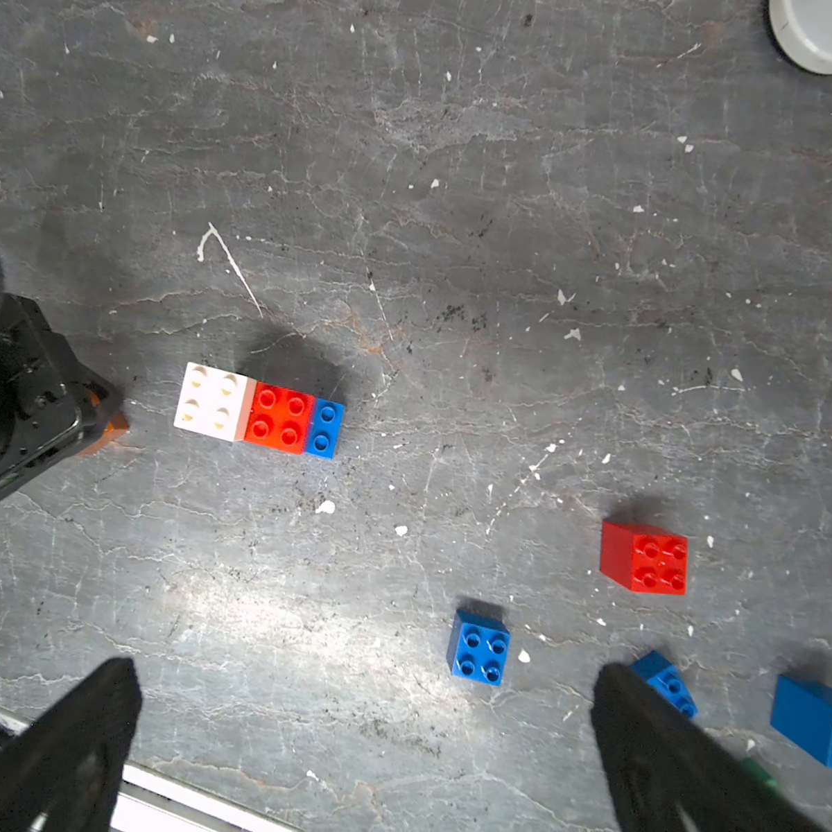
> depth of the white square studded plastic brick at (218, 394)
Use mm. Format: JSON
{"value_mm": 235}
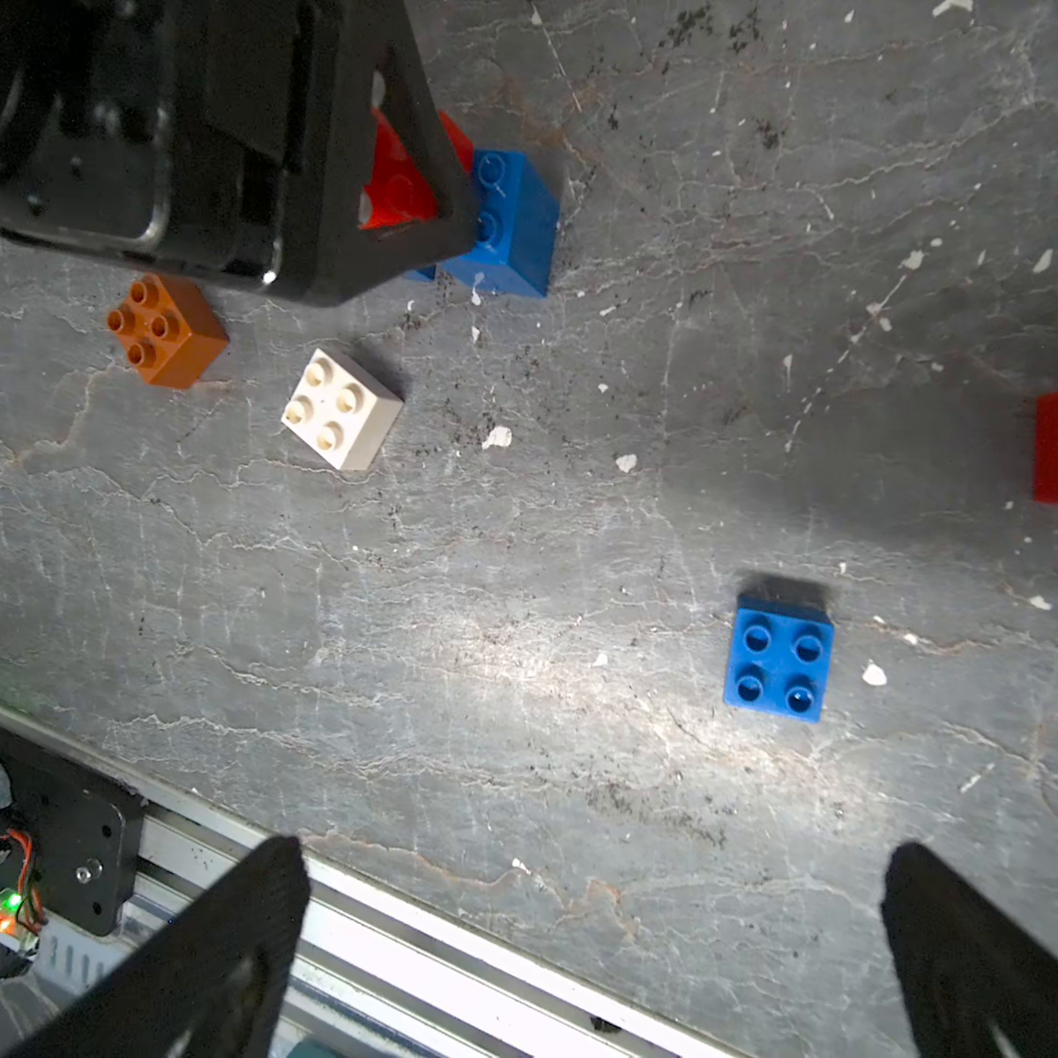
> depth of the orange-brown brick at (166, 328)
Use mm. Format: JSON
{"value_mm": 234}
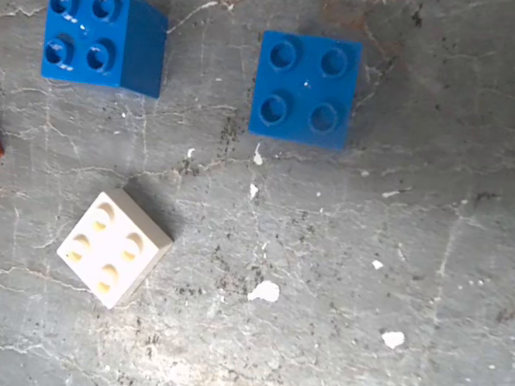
> depth of the white square brick at (115, 244)
Use mm. Format: JSON
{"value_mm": 204}
